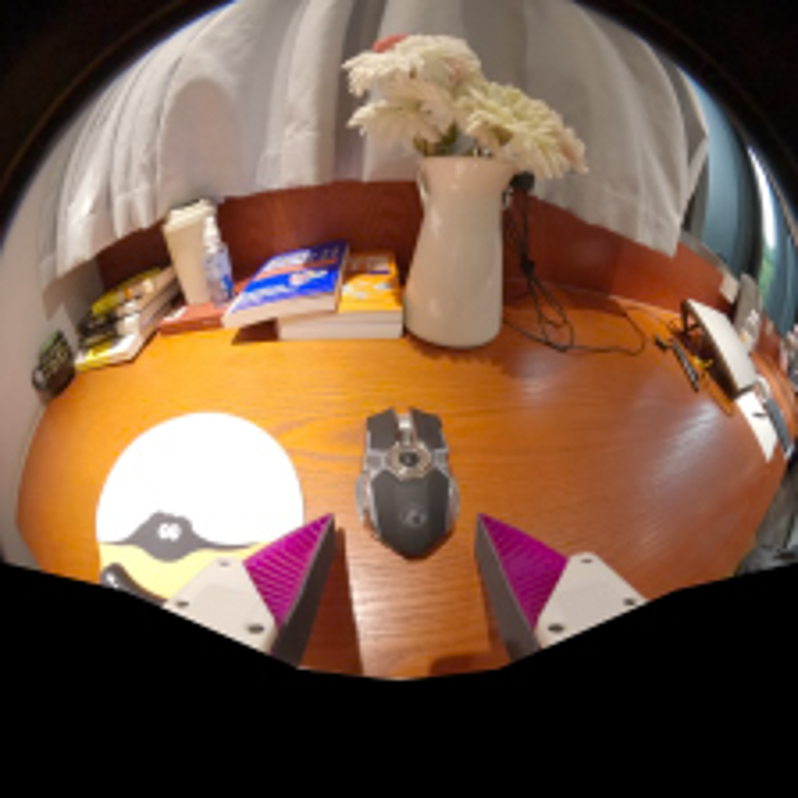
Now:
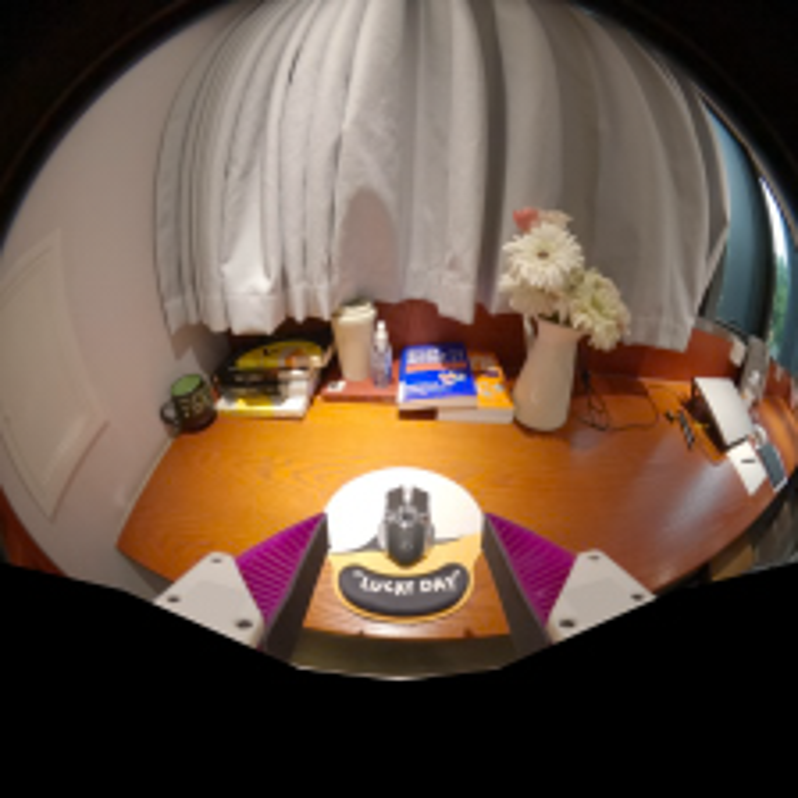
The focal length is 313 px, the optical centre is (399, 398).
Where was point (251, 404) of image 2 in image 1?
[96, 352]
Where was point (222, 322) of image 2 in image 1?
[62, 263]
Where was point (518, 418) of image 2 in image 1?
[410, 328]
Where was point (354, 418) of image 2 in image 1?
[182, 351]
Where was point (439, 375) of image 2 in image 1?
[292, 277]
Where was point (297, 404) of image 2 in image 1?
[127, 343]
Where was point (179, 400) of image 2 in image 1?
[41, 362]
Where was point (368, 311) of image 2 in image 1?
[199, 209]
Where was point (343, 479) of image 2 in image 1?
[138, 434]
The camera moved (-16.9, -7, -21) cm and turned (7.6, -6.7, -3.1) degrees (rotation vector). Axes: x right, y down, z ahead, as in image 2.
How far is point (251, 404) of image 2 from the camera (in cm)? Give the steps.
Same point in image 1: (96, 352)
Lens distortion: too large to triangulate
Depth by eye ≈ 60.3 cm
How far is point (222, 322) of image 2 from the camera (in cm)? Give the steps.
Same point in image 1: (62, 263)
Lens distortion: too large to triangulate
Depth by eye ≈ 47.9 cm
